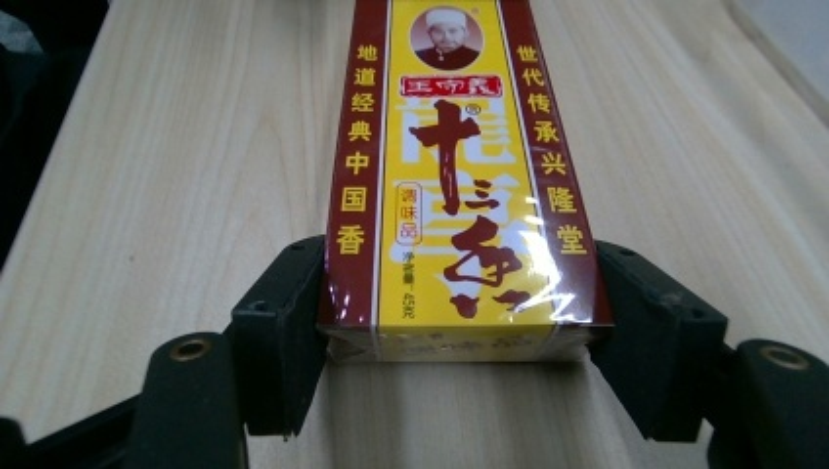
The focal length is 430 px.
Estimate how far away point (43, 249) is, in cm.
11.9
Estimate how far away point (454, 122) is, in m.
0.094
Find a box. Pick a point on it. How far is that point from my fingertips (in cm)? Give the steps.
Where the fingertips would meet: pixel (447, 259), depth ~ 11.2 cm
Box: pixel (464, 284), depth ~ 7.6 cm
Forward = object depth - fingertip depth = 7.6 - 11.2 = -3.6 cm
Right of the fingertips ~ 0.0 cm
Down from the fingertips ~ 0.2 cm
Distance = sqrt(forward**2 + right**2 + down**2) = sqrt((-3.6)**2 + 0.0**2 + 0.2**2) = 3.6 cm
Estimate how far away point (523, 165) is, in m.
0.089
